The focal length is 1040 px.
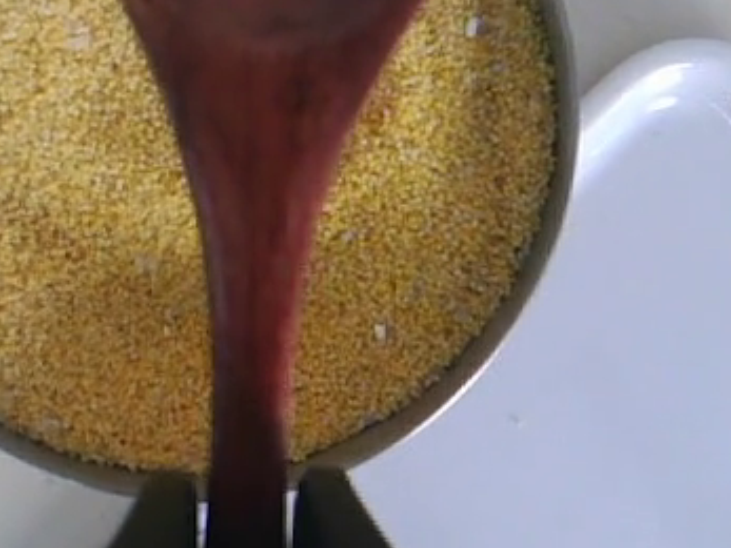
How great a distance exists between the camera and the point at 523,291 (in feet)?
0.715

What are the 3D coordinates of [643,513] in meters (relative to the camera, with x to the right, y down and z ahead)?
(0.078, 0.068, 0.307)

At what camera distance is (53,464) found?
0.205 metres

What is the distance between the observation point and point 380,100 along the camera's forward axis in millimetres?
213

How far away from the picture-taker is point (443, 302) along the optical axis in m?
0.225

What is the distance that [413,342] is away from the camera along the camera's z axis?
0.226 m

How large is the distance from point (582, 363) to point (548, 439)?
2.3 centimetres

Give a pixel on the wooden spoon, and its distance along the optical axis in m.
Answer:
(253, 203), 0.107 m

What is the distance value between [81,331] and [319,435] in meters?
0.057

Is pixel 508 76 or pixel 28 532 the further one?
pixel 28 532

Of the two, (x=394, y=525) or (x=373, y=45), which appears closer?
(x=373, y=45)

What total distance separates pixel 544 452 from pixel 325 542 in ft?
0.679

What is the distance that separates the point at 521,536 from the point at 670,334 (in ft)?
0.231

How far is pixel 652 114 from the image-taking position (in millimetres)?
290

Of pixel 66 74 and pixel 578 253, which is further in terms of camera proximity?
pixel 578 253

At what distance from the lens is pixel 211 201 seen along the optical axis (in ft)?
0.354

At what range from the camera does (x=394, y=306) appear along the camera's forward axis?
8.86 inches

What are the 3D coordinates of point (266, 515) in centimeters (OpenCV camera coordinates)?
(-1.0, 2.5, 10.6)
